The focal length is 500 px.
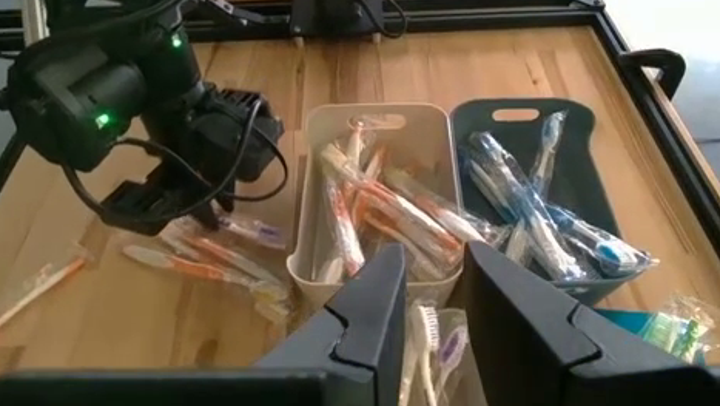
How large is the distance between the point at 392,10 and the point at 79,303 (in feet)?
1.741

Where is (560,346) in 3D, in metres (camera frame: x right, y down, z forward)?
(0.025, 0.018, 0.062)

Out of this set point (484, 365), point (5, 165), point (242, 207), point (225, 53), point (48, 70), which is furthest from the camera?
point (225, 53)

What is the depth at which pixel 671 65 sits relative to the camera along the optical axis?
588 millimetres

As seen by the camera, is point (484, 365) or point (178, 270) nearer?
point (484, 365)

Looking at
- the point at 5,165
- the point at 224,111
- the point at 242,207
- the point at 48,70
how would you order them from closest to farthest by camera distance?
the point at 48,70
the point at 224,111
the point at 242,207
the point at 5,165

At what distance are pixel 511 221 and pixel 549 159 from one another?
7.5cm

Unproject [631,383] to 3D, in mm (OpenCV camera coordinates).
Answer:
(26, 17, 47)

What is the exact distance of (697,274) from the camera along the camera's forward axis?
443 mm

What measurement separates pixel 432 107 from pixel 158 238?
0.296 meters

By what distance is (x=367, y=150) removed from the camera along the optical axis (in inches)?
19.71

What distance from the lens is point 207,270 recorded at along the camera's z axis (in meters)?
0.473

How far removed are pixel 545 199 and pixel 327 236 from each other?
201 mm

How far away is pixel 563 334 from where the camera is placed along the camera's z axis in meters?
0.065

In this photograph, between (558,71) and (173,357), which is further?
(558,71)

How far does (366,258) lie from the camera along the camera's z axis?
438 mm

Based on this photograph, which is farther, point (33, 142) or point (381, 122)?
point (381, 122)

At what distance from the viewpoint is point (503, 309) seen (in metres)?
0.079

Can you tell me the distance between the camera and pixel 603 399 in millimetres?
51

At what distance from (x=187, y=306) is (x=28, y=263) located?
0.168m

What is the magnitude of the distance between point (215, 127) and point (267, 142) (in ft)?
0.138

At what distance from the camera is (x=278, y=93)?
2.055 ft

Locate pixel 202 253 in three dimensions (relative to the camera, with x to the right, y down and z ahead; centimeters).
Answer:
(-14.8, 4.7, 48.7)
